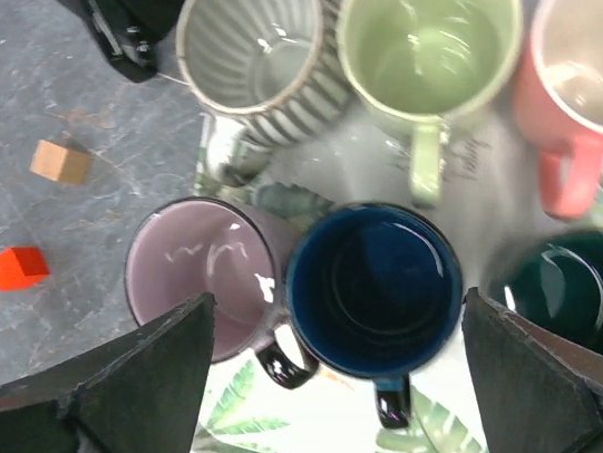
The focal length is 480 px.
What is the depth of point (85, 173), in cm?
36.9
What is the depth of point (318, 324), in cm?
26.4
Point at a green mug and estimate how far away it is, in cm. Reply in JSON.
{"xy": [583, 280], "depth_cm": 28.2}
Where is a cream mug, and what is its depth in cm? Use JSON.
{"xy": [255, 42], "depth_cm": 31.7}
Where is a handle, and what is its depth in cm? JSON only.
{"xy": [566, 195], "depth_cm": 21.8}
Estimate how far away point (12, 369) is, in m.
0.382
